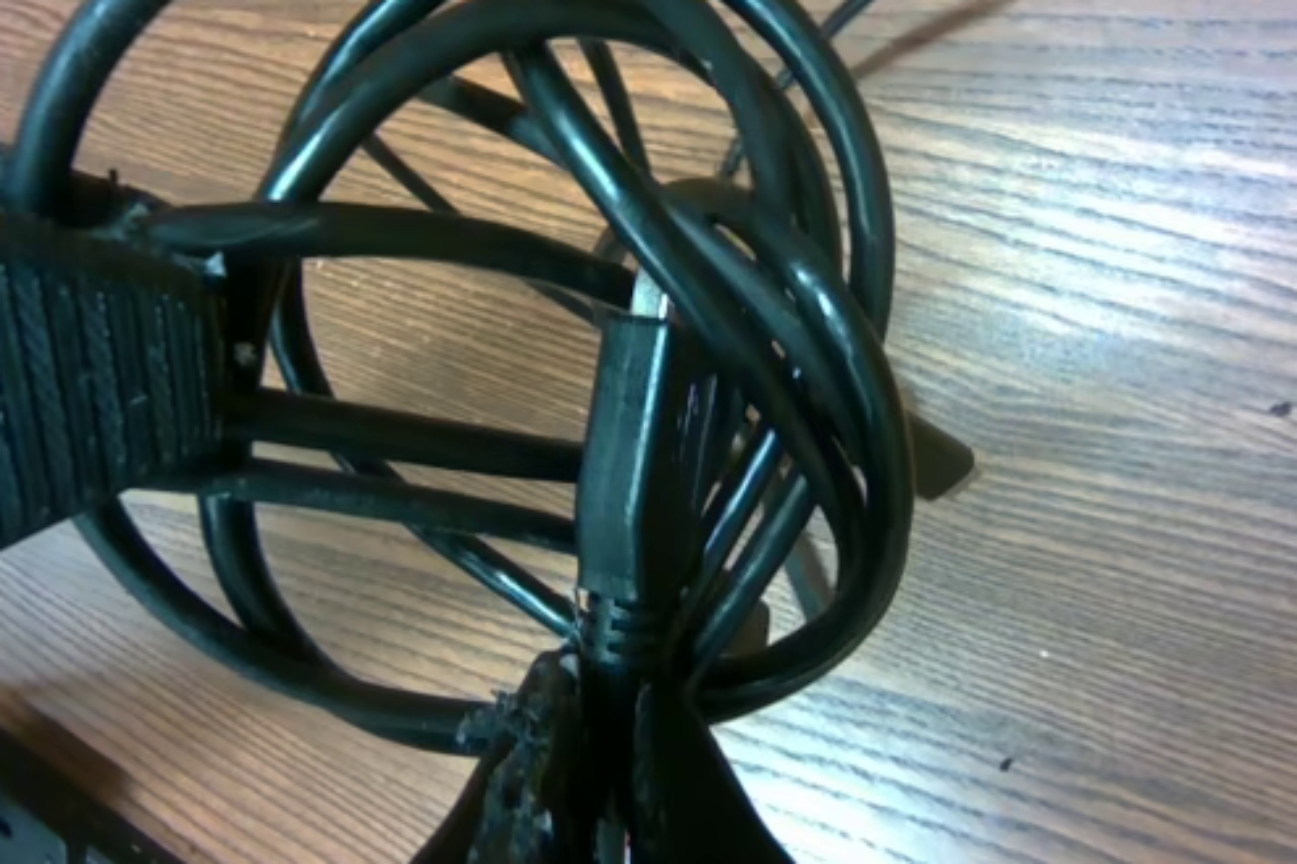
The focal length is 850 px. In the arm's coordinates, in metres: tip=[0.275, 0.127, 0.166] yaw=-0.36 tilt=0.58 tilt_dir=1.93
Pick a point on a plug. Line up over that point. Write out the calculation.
Plug: pixel (628, 481)
Where the gripper would land: (857, 501)
Error right in the image ≈ 0.005 m (measured in the arm's xy plane; from this camera angle, the point appears left of the landing spot)
Error up in the image ≈ 0.026 m
Image right, in the arm's axes = (cos(yaw), sin(yaw)) = (cos(-0.36), sin(-0.36)) = (0.936, -0.352)
Image up, in the arm's axes = (-sin(yaw), cos(yaw)) = (0.352, 0.936)
Move = error right · image right + error up · image up = 0.005 · (0.936, -0.352) + 0.026 · (0.352, 0.936) = (0.014, 0.023) m
Target = tip + move = (0.275, 0.127) + (0.014, 0.023) = (0.289, 0.150) m
Length of the move = √(0.014² + 0.023²) = 0.027 m
Lined up already (within 0.02 m)? 0.027 ≥ 0.02, so no
